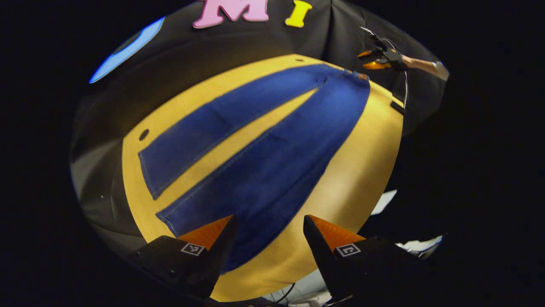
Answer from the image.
Tell me the distance from the camera to point <363, 201>.
1) 9.8 centimeters
2) 19.6 centimeters
2)
What depth would a depth sensor at the camera report for point <366, 200>?
1) 11.3 centimeters
2) 19.6 centimeters
2)
Report the depth value at point <369, 190>.
1) 32.8 centimeters
2) 20.6 centimeters
2)
Measure how far point <366, 200> and point <363, 201> are from each other.
0.7 centimeters
